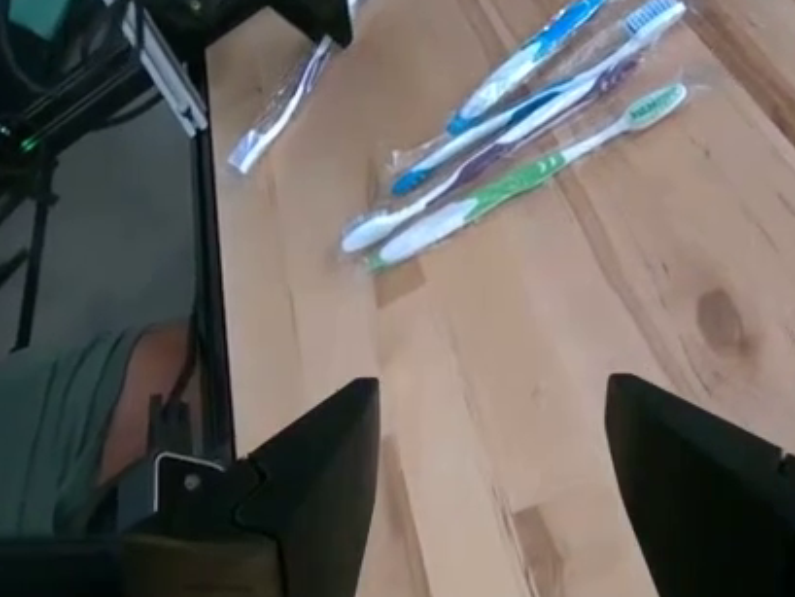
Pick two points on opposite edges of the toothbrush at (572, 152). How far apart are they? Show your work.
Real size: about 19.1 cm
Edge pixels: (367, 264), (687, 90)
Size in the image = sqrt((687 - 367)^2 + (264 - 90)^2) = 364 px
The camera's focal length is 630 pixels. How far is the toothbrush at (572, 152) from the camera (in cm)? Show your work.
Depth = focal length * real size / size in the image = 630 * 19.1 / 364 = 33.1 cm
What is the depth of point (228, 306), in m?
0.405
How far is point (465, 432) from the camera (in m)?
0.289
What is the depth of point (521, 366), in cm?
29.1
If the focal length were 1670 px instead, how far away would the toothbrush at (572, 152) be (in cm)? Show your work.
Depth = focal length * real size / size in the image = 1670 * 19.1 / 364 = 87.6 cm
